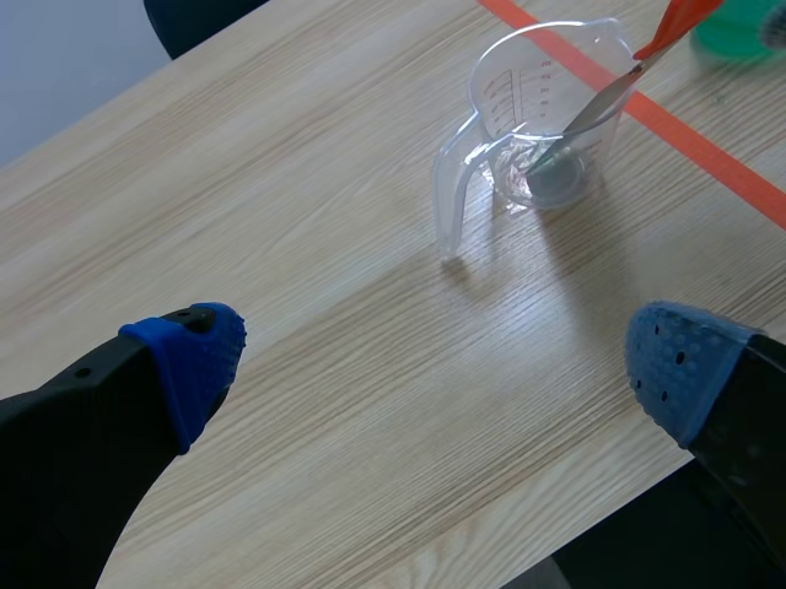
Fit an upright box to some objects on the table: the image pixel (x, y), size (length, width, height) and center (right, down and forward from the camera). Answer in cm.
- clear plastic measuring cup: [522, 98]; [13.2, 8.9, 8.5]; [8.8, -8.9, 30.3] cm

